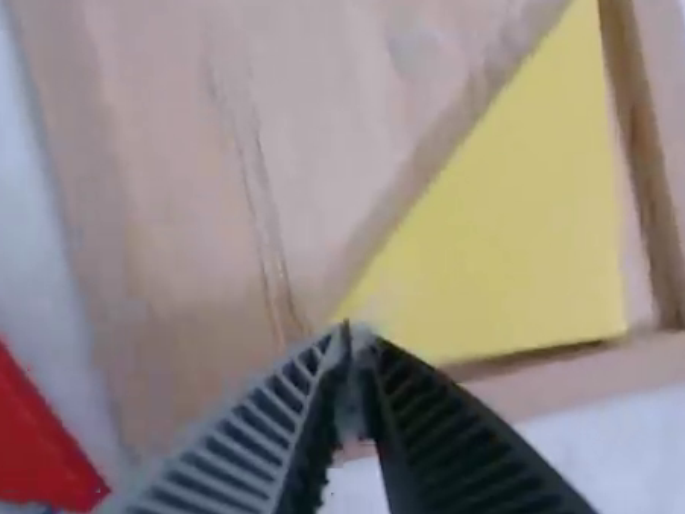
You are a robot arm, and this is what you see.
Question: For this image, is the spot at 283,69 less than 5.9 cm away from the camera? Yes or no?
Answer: no

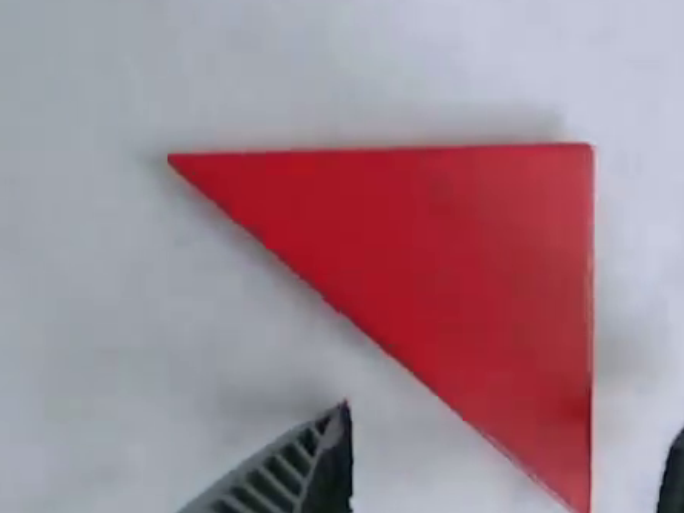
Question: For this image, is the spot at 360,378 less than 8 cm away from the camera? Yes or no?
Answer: no

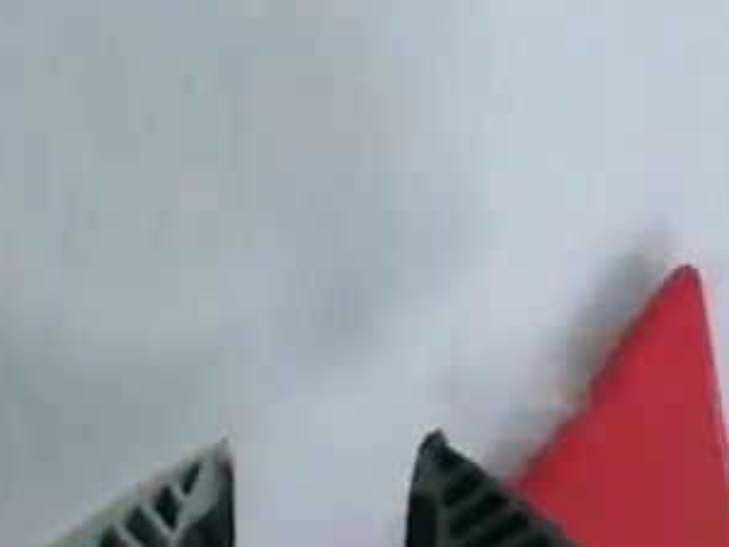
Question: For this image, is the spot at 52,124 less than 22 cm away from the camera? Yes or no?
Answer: yes

